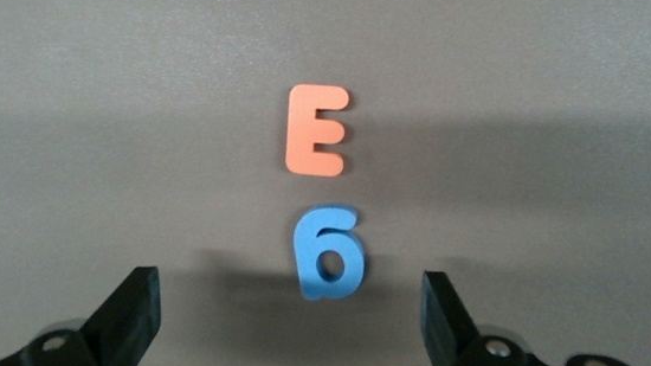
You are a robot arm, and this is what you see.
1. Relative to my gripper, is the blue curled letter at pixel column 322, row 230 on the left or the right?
right
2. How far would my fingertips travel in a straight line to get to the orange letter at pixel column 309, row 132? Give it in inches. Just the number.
2.3
